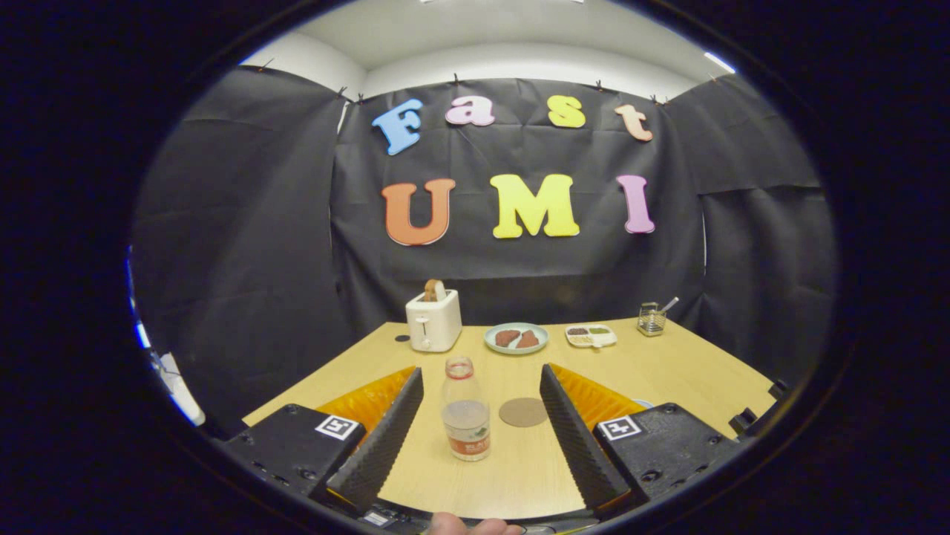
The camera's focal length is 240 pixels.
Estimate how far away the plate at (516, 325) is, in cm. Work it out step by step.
Physical size ≈ 19.9 cm
Opposite edges: (484, 338), (548, 338)
Apparent size = 548 − 484 = 64 px
Depth = focal length × physical size / apparent size = 240 × 19.9 / 64 = 74.6 cm
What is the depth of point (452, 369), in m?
0.215
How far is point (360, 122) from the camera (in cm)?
88.4
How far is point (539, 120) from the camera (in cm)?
83.8
